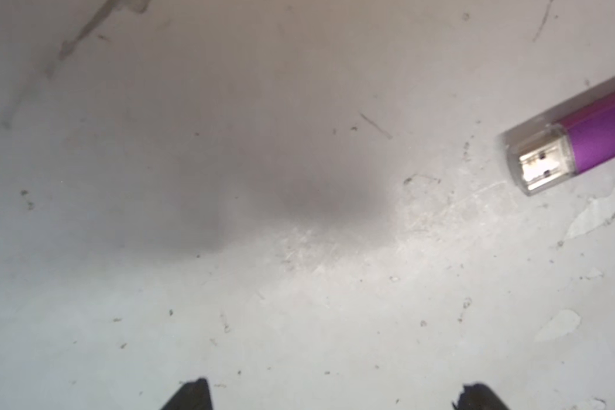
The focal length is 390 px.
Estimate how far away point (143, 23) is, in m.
0.10
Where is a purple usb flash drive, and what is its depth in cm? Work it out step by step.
Position in the image: (612, 118)
Opposite edges: (574, 98), (605, 161)
Size in the image = √((605 − 574)² + (161 − 98)²) = 70 px
Actual size ≈ 2.0 cm
Depth = focal length × actual size ÷ size in the image = 390 × 2.0 ÷ 70 = 11.1 cm
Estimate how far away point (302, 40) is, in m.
0.11
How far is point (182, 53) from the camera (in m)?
0.11
